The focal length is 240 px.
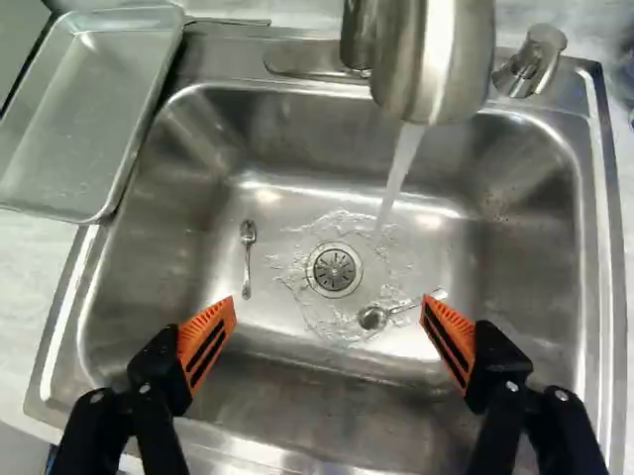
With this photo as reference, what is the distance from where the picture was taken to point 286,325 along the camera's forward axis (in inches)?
18.17

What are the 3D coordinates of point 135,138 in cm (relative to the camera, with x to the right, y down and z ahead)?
(-23.2, -13.2, 28.1)

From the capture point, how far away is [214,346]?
152 millimetres

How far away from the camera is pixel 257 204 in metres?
0.486

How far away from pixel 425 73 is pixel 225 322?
182mm

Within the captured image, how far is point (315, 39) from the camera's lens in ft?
1.025

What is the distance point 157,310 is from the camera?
35.8 centimetres

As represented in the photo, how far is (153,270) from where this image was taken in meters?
0.339

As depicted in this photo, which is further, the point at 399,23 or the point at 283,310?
the point at 283,310

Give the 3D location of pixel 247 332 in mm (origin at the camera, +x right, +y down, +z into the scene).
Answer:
(-155, 167, 460)

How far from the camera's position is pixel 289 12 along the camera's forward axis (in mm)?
321

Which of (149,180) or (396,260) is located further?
(396,260)

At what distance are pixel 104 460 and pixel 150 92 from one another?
1.203 feet

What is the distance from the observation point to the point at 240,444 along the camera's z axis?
238 mm

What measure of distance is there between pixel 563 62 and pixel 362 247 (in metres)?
0.381

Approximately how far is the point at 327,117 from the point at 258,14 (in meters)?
0.177

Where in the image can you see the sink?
(601, 198)

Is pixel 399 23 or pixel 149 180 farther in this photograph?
pixel 149 180
